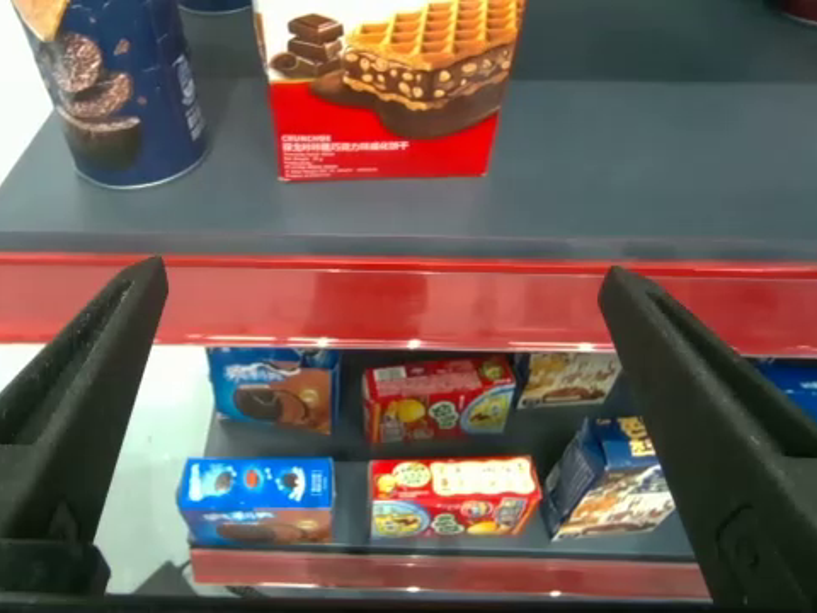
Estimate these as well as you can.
Prompt: What's the physical length of the red wafer box at <450, 496>? Use centimetres. Round it.
Response: Probably 15 cm.

Prompt: What's the depth to the red wafer box at <450, 496>? Use centimetres. Round it.
Response: Depth: 49 cm.

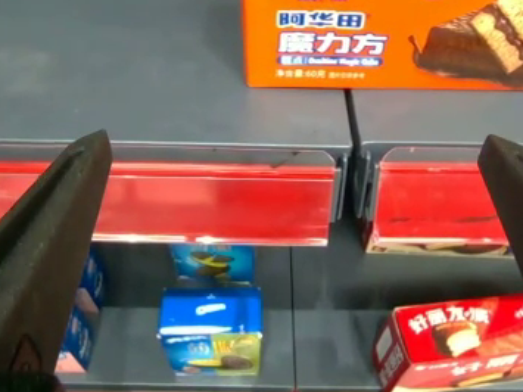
Prompt: What's the depth to the blue pack at <209, 317>? Use centimetres. Round it.
Response: Depth: 47 cm.

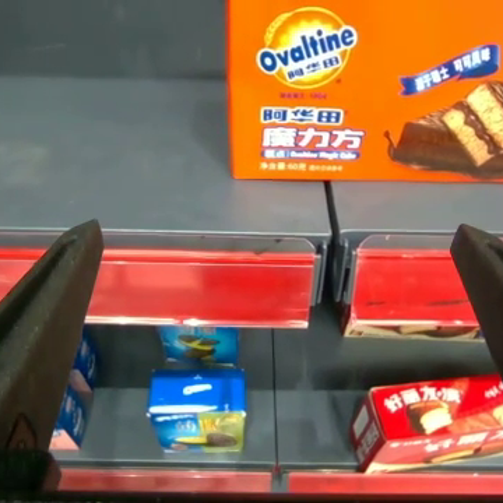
Prompt: What's the depth to the red box at <432, 421>? Use centimetres. Round it.
Response: Depth: 47 cm.

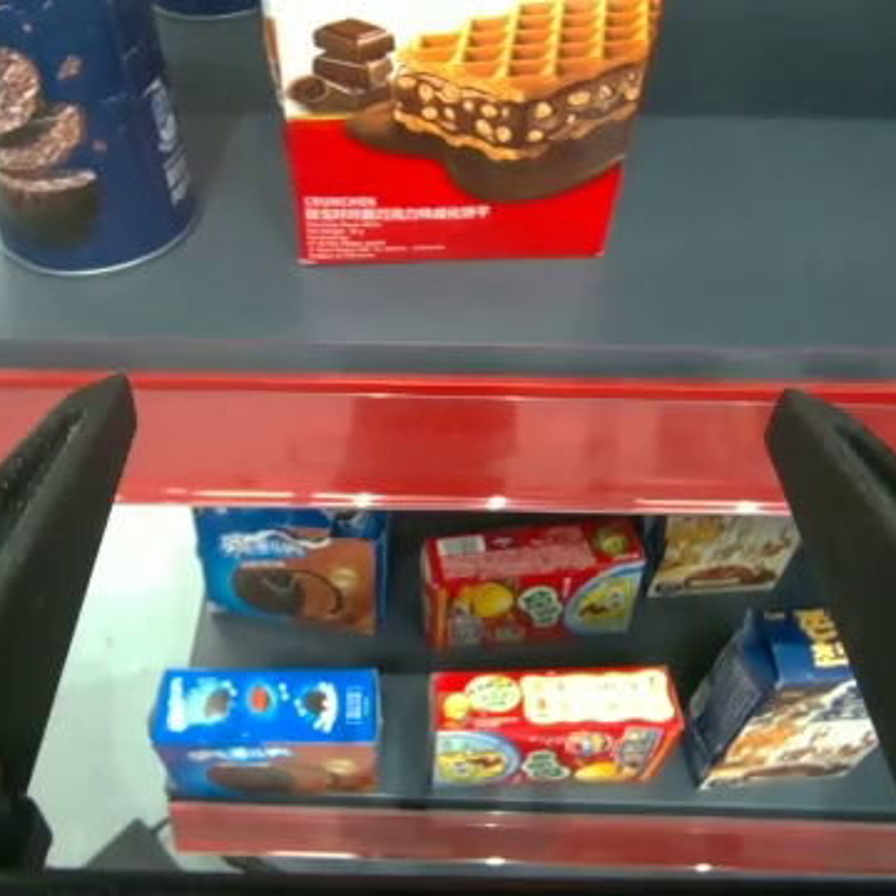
Prompt: What's the depth to the red wafer box at <538, 725>? Use centimetres. Round it.
Response: Depth: 49 cm.

